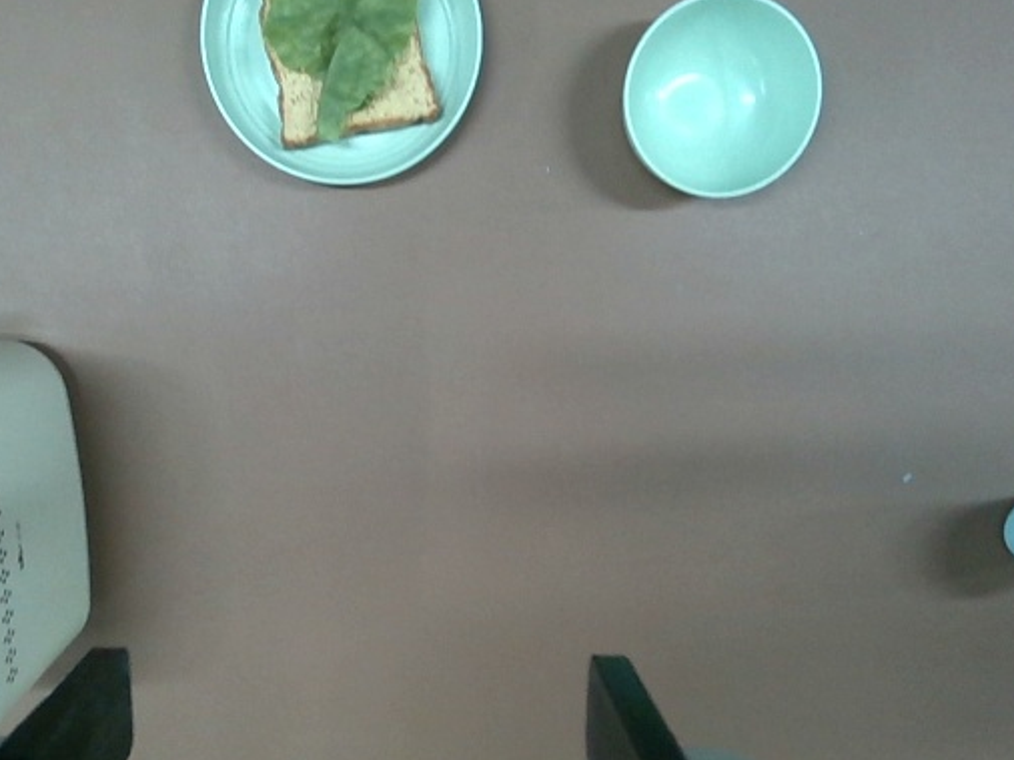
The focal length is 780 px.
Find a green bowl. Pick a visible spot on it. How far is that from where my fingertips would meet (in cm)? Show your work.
Where the fingertips would meet: pixel (360, 697), depth ≈ 16.4 cm
Green bowl: pixel (726, 73), depth ≈ 56.0 cm
Forward = object depth - fingertip depth = 56.0 - 16.4 = 39.6 cm
Right of the fingertips ≈ 24.1 cm
Down from the fingertips ≈ -30.2 cm
Distance = sqrt(forward^2 + right^2 + down^2) = sqrt(39.6^2 + 24.1^2 + (-30.2)^2) = 55.3 cm
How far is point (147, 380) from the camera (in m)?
0.606
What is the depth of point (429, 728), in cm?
65.3
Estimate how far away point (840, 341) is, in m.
0.604
